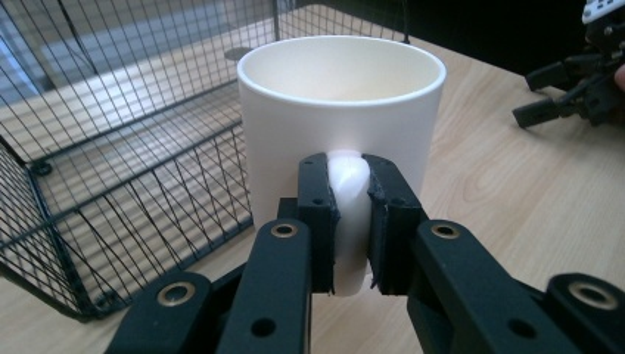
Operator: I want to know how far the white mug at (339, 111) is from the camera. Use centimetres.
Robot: 9.5
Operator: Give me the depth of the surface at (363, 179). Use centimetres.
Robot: 9.0
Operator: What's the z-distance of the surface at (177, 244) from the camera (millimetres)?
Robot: 260
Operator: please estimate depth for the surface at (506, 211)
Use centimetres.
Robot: 28.6
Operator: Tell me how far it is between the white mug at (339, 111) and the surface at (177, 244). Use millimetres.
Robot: 216
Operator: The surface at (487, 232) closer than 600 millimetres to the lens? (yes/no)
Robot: Yes
